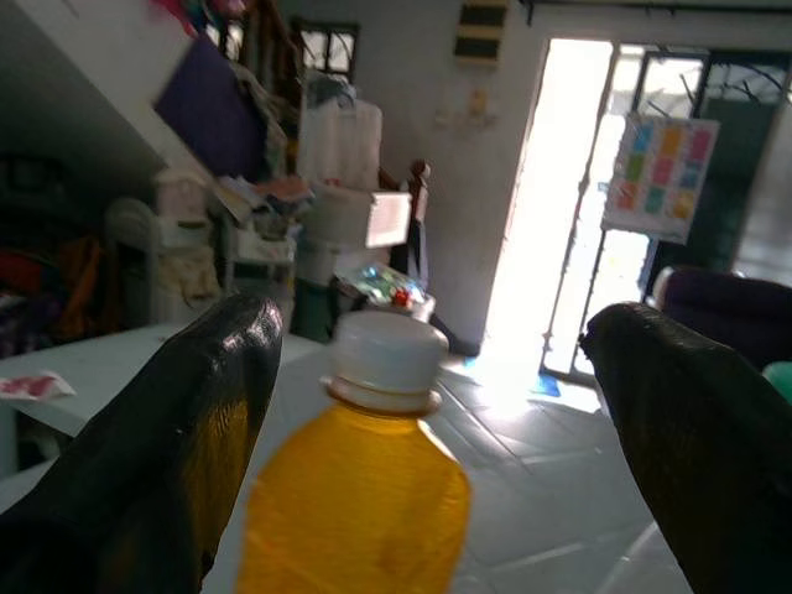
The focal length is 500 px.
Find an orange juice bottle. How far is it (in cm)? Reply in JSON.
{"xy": [358, 506], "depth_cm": 12.2}
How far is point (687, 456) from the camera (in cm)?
7.3
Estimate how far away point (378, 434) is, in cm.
12.7
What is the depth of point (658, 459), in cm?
7.8
